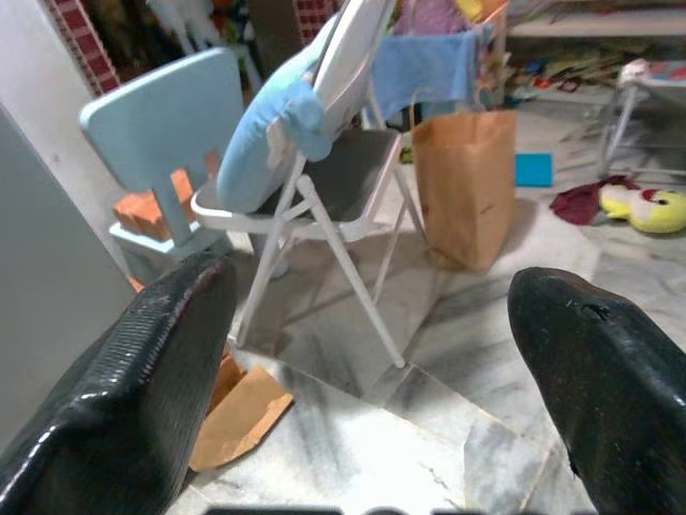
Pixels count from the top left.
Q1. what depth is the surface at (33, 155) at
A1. 63.5 cm.

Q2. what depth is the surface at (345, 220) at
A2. 77.5 cm.

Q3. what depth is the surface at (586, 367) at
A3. 7.4 cm.

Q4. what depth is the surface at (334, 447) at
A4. 87.2 cm.

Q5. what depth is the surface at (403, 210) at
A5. 110.4 cm.

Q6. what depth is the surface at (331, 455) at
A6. 86.2 cm.

